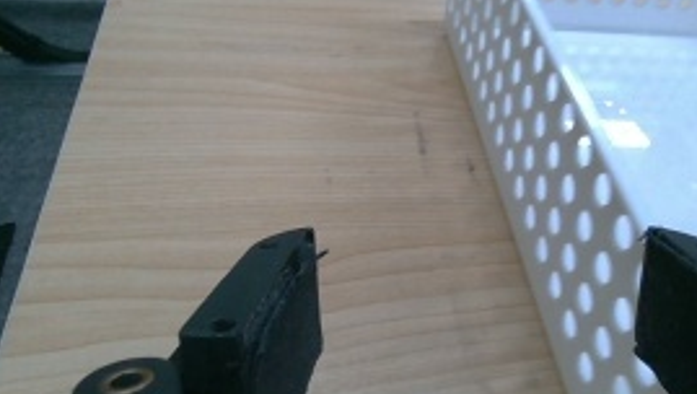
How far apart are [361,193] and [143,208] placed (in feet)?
0.277

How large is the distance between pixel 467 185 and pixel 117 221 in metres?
0.140

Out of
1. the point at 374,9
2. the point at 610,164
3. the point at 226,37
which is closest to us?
the point at 610,164

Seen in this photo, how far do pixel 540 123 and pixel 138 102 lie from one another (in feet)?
0.591

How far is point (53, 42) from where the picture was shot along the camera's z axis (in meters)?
1.209

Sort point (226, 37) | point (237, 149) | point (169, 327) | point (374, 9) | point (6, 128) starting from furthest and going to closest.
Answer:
1. point (6, 128)
2. point (374, 9)
3. point (226, 37)
4. point (237, 149)
5. point (169, 327)

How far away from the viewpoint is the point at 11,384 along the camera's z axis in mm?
180

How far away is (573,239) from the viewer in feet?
0.549

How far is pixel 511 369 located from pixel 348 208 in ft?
0.298

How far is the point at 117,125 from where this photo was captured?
261 mm

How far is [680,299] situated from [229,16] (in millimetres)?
290

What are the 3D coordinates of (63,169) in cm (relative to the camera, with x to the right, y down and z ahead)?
(-11.3, -1.0, 24.3)

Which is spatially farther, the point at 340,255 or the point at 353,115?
the point at 353,115

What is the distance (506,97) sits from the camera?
0.223 m

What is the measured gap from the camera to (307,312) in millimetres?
91

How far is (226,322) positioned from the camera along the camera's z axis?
71mm

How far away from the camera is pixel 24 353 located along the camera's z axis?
0.187 meters

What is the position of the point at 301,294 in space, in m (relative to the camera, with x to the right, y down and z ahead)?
(-0.007, 0.015, 0.088)

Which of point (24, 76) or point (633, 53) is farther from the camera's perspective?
point (24, 76)

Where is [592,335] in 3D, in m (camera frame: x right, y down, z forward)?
(0.073, 0.042, 0.159)

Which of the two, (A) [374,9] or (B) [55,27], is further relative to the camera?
(B) [55,27]

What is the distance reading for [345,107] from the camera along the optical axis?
0.275m

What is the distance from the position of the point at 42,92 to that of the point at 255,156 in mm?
1063
